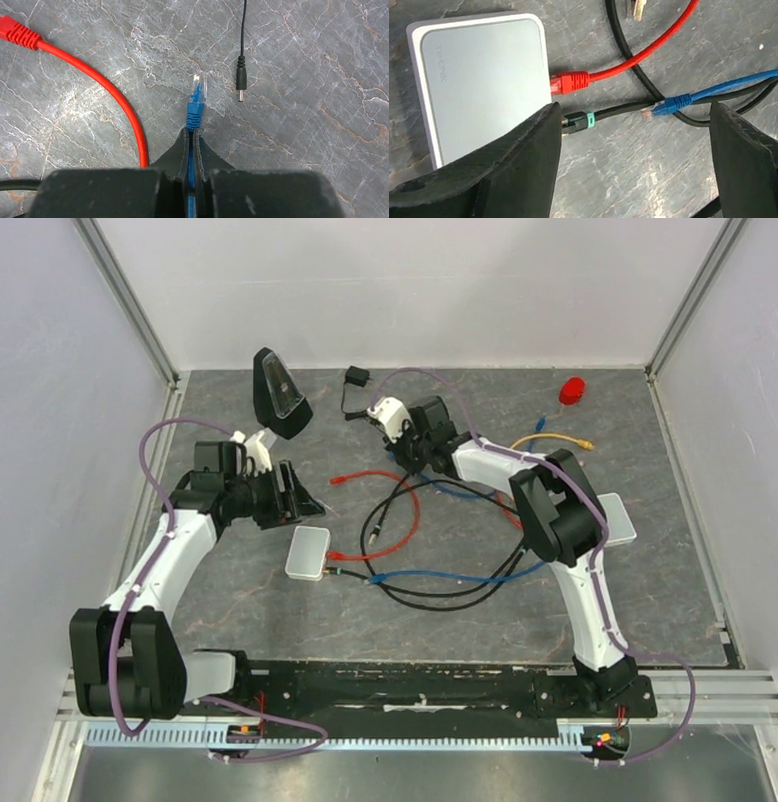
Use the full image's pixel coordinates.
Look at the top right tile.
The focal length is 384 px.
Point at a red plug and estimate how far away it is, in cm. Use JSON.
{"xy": [569, 82], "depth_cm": 25.8}
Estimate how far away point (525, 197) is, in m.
0.098
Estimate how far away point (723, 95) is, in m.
0.387
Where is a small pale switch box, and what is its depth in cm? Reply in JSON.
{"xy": [481, 83], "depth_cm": 21.3}
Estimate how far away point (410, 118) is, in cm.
21.5
